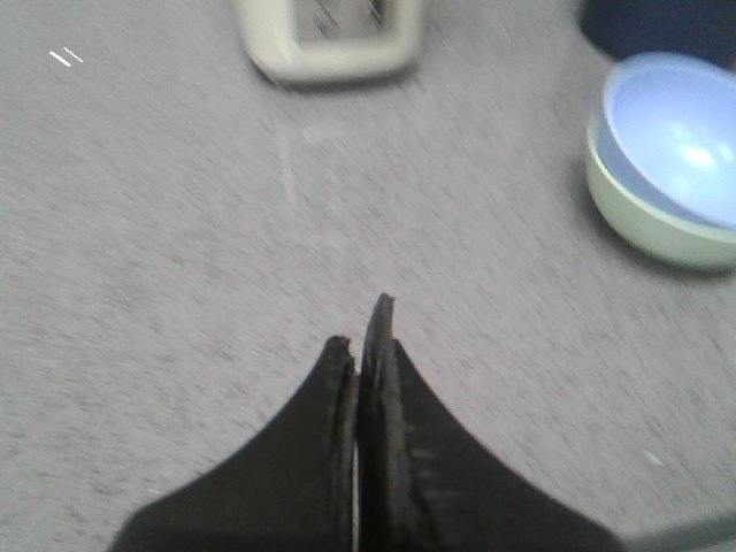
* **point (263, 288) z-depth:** 13.8in
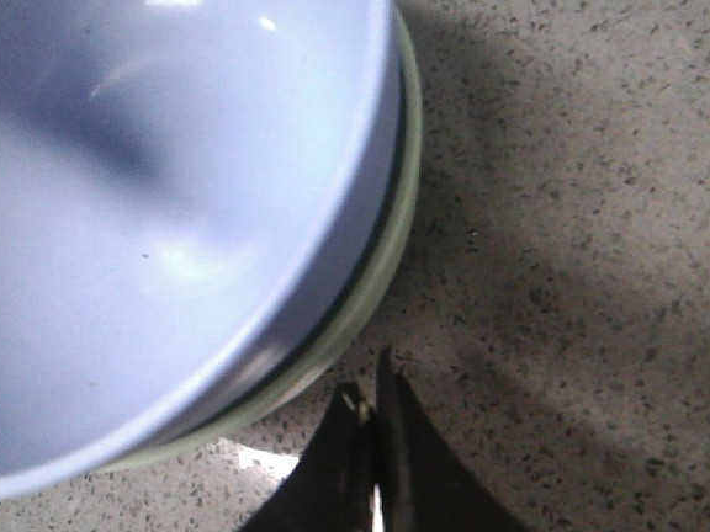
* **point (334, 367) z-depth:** 6.2in
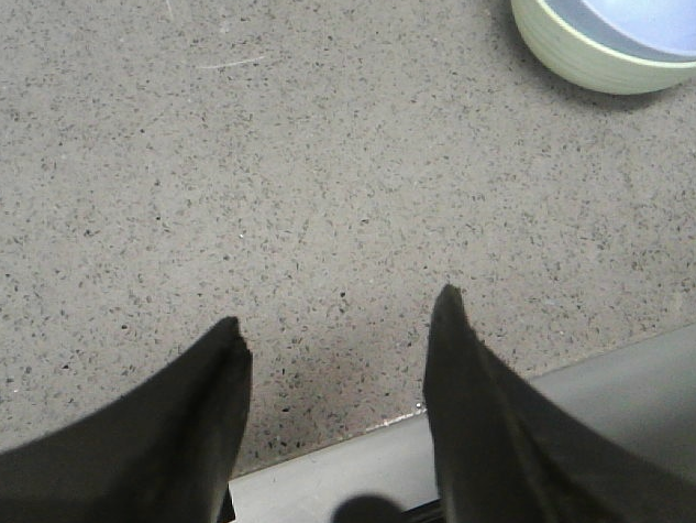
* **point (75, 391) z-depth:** 9.5in
